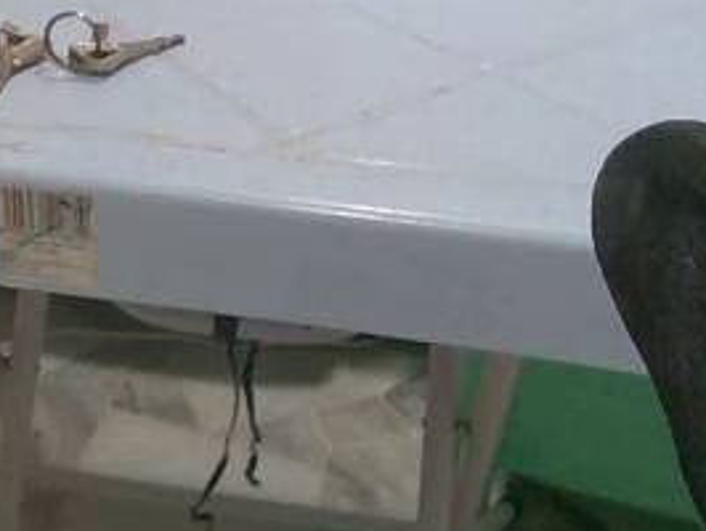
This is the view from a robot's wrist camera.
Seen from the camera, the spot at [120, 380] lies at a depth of 134.5 cm.
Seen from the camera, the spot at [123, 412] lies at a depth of 129.3 cm.
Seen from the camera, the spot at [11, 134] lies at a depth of 34.6 cm.
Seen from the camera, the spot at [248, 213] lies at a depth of 31.7 cm.
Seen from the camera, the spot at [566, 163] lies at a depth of 35.5 cm.
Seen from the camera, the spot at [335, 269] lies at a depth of 31.9 cm.
